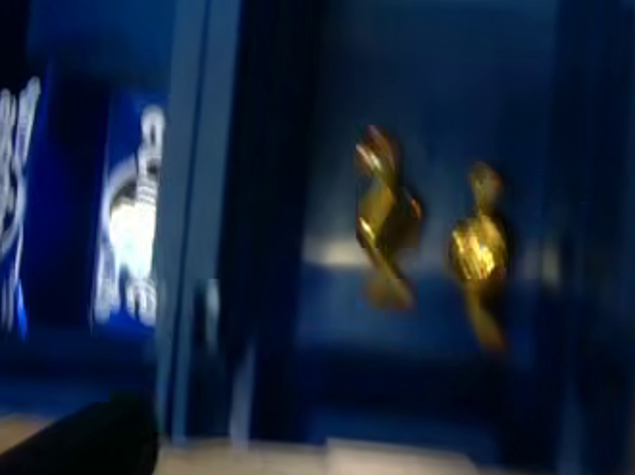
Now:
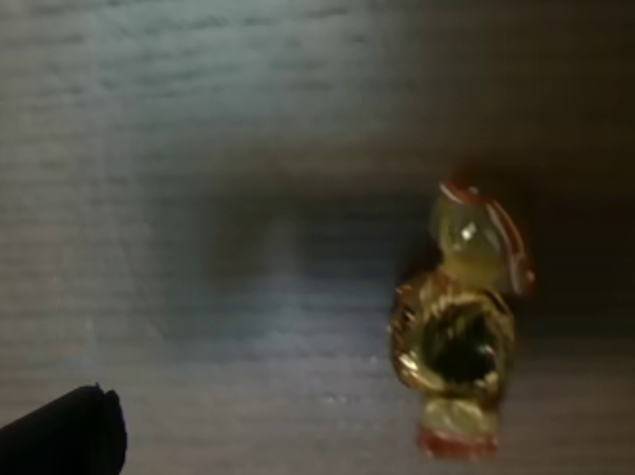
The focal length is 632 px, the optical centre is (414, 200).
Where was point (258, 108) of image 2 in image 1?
out of view
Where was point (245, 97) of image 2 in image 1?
out of view
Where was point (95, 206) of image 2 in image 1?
out of view
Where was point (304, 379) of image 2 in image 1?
out of view
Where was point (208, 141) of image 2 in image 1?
out of view
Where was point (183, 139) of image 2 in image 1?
out of view
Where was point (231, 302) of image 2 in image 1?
out of view
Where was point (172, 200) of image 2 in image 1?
out of view
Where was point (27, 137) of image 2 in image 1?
out of view
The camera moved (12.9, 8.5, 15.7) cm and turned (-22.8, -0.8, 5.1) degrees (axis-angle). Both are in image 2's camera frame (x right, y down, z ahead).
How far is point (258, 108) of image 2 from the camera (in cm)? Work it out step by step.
Match in image 1: out of view, so can't triangulate
Depth ~ 10.6 cm
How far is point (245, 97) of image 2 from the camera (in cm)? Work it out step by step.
Match in image 1: out of view, so can't triangulate
Depth ~ 10.5 cm
